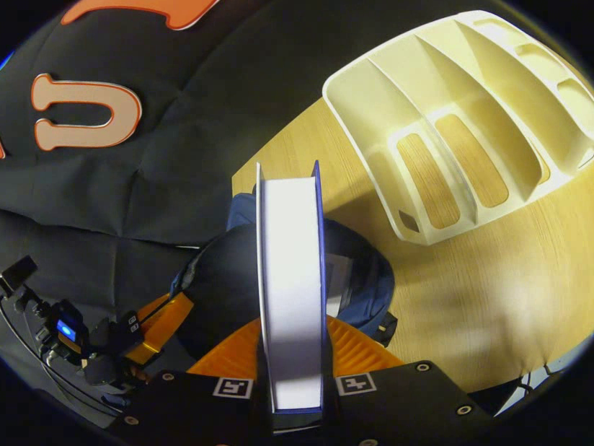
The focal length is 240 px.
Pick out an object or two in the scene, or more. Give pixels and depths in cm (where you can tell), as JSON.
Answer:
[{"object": "book", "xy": [291, 277], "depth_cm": 12.4}, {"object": "cream bookshelf", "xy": [470, 118]}]

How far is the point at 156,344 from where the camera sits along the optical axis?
0.195 metres

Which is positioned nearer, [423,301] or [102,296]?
[423,301]

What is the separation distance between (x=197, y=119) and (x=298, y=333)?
56.1cm

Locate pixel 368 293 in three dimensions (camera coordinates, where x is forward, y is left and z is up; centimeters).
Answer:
(31.9, -10.7, -11.8)

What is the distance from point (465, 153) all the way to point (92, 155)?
814 mm

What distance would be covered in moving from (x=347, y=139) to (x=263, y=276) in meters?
0.416

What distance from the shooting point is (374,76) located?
9.33 inches

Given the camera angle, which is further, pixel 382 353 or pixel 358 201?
pixel 358 201

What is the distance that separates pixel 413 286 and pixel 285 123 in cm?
54.6

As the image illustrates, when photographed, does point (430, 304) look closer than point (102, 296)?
Yes

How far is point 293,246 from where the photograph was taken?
12.7 cm

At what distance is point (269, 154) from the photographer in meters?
0.643

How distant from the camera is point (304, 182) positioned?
13.1 centimetres

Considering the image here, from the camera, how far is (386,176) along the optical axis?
0.942 feet

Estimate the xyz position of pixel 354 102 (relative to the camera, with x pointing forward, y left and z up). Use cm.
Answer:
(28.0, -8.4, 19.2)

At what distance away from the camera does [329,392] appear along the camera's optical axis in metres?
0.064

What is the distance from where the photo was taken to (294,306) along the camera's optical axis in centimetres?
12.1
